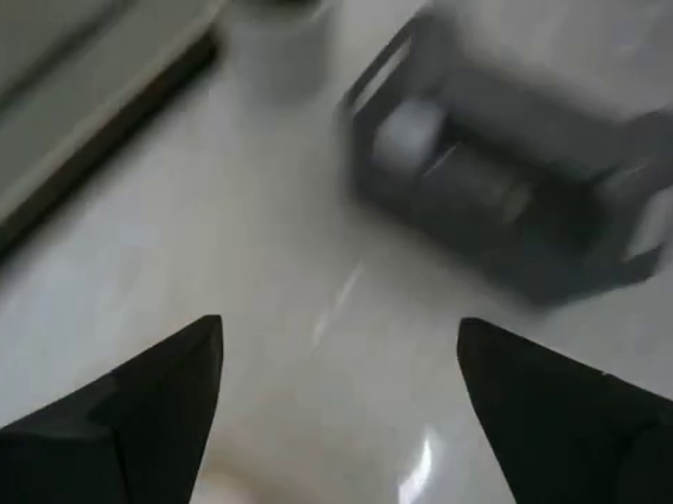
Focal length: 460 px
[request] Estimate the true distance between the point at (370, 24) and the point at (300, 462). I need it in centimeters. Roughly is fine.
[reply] It comes to 39 centimeters.
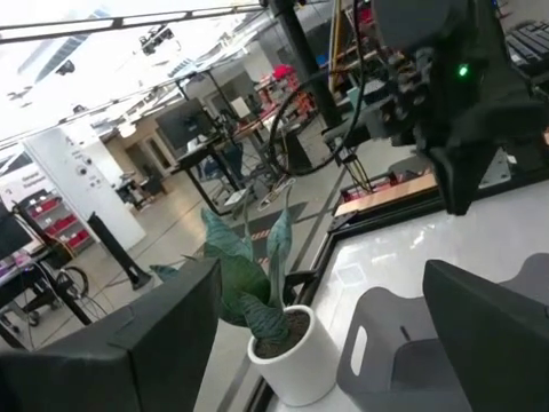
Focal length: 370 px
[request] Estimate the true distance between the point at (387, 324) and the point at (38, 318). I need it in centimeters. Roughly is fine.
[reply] It comes to 405 centimeters.
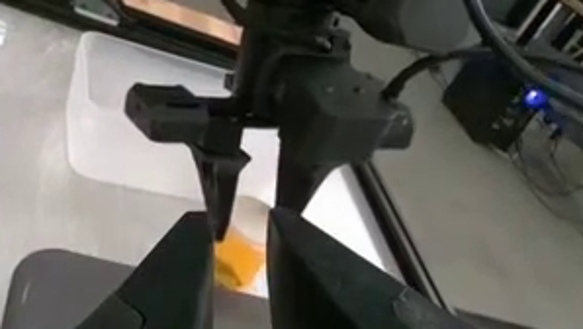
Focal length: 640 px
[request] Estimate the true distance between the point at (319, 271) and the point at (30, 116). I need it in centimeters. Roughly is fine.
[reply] It comes to 47 centimeters.
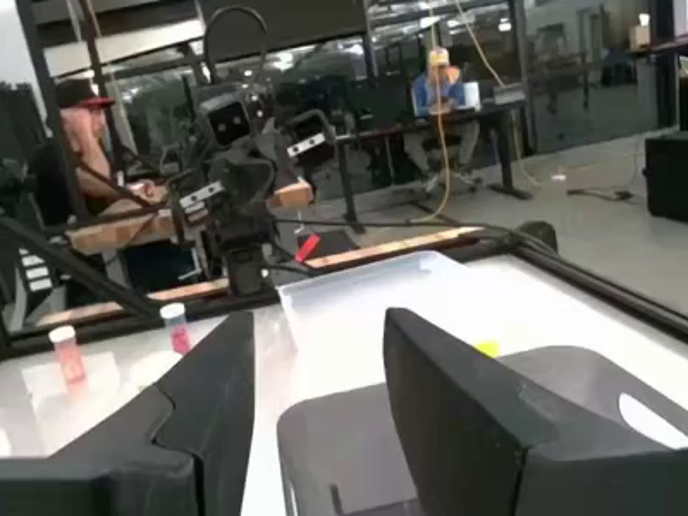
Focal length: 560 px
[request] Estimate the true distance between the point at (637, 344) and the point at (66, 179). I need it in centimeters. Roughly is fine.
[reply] It comes to 177 centimeters.
